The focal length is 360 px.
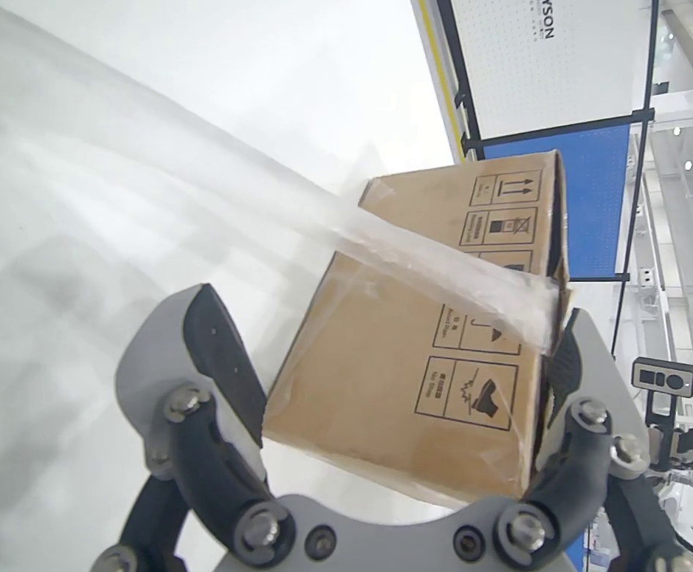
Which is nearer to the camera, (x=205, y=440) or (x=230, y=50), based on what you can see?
(x=205, y=440)

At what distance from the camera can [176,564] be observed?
7.5 cm

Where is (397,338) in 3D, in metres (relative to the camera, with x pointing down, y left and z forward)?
(0.031, -0.030, 0.207)

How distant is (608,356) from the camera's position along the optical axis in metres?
0.091

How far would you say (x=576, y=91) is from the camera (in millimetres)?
1895

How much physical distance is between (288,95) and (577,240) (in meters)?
3.036

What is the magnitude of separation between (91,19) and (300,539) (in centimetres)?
20.8

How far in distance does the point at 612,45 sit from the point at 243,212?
238.7 cm

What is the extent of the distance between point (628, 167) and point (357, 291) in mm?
2727

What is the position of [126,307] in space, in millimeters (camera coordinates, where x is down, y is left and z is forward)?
(10, 100, 171)

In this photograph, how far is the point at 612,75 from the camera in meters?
1.752

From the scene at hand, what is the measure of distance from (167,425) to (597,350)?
0.113 metres

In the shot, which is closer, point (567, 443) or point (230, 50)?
point (567, 443)

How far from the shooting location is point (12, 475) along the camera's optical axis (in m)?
0.137

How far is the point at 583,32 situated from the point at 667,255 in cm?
456.6

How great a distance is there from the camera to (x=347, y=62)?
11.85 inches

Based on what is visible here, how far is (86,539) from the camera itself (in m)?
0.156

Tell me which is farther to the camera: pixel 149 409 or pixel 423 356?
pixel 423 356

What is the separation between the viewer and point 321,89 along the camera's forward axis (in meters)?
0.276

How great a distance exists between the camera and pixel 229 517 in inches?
2.59

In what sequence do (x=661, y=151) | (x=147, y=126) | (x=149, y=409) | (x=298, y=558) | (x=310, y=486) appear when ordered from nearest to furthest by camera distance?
(x=298, y=558), (x=149, y=409), (x=147, y=126), (x=310, y=486), (x=661, y=151)

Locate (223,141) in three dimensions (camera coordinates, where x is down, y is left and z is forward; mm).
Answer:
(-82, 69, 210)

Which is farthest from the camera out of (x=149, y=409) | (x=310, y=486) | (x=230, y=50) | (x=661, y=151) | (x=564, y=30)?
(x=661, y=151)
